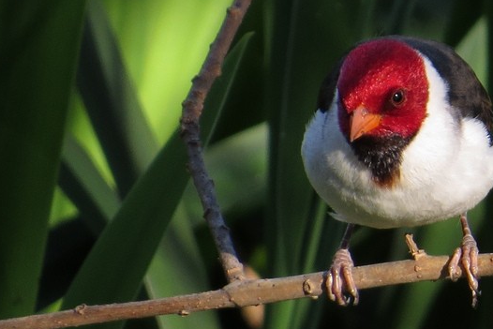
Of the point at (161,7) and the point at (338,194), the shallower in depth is the point at (338,194).
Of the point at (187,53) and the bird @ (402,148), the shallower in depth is the bird @ (402,148).
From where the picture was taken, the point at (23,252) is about 0.425 meters away.
